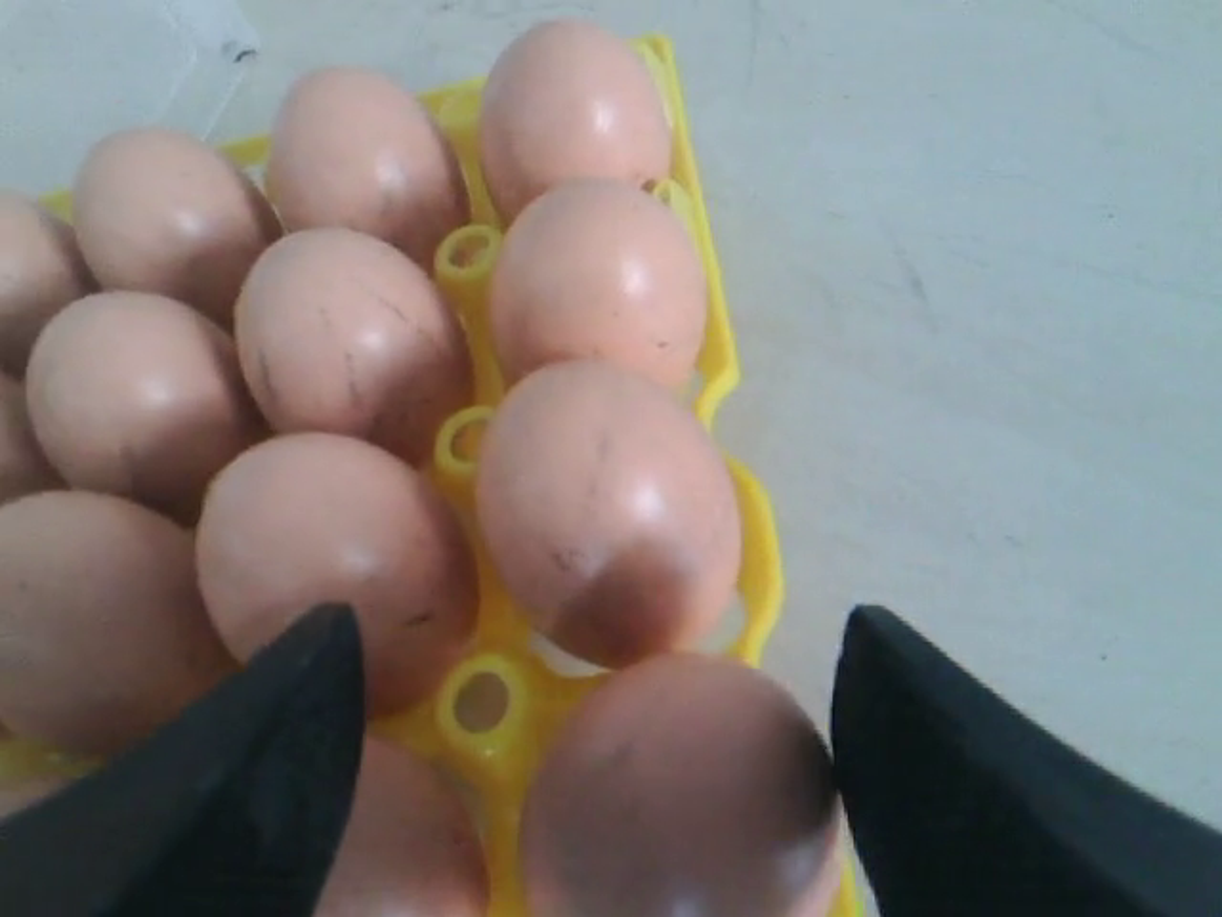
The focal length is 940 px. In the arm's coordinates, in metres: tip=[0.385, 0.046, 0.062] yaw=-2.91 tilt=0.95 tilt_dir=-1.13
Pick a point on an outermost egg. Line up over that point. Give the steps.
Outermost egg: at (669, 793)
Where the gripper would land: (606, 672)
Error right in the picture: about 0.009 m
Error up in the picture: about -0.015 m
Picture right, in the arm's axes = (cos(yaw), sin(yaw)) = (cos(-2.91), sin(-2.91)) = (-0.973, -0.230)
Picture up, in the arm's axes = (-sin(yaw), cos(yaw)) = (0.230, -0.973)
Move = error right * picture right + error up * picture up = 0.009 * (-0.973, -0.230) + (-0.015) * (0.230, -0.973) = (-0.012, 0.013) m
Goal = tip + move = (0.385, 0.046) + (-0.012, 0.013) = (0.373, 0.059) m
Distance to move = sqrt((-0.012)^2 + 0.013^2) = 0.018 m
Lined up already (within 0.02 m)? 0.018 < 0.02, so yes
